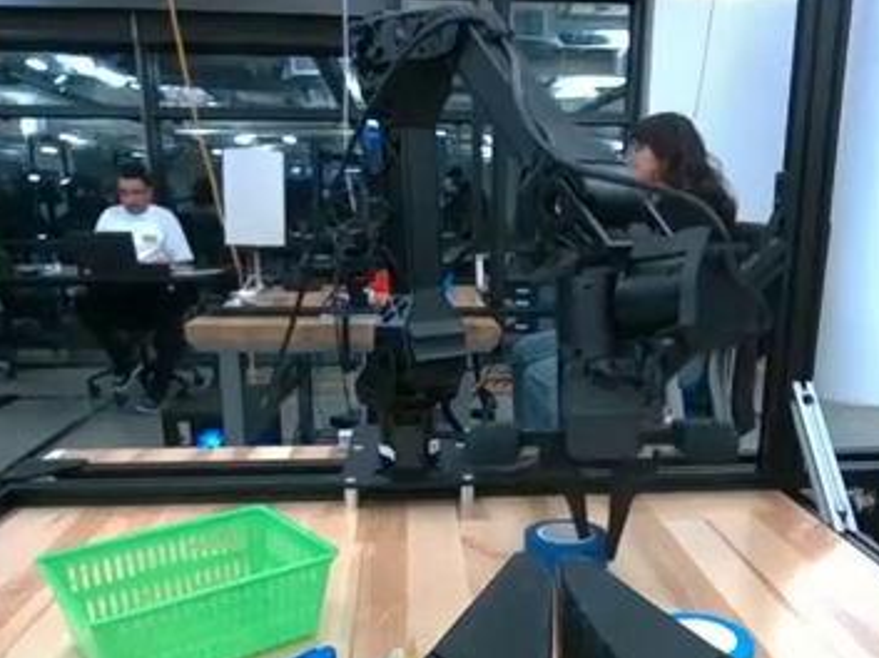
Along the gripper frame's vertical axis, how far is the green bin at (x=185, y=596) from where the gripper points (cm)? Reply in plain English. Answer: From the hand camera's perspective, the green bin at (x=185, y=596) is offset from the gripper centerline by 17.1 cm down.
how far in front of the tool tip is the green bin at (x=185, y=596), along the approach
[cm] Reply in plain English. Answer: Counting only the direction the gripper points, the green bin at (x=185, y=596) is ahead of the jaw tips by 28.7 cm.
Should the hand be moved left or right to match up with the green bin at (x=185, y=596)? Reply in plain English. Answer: To reach the green bin at (x=185, y=596), the hand has to go left.
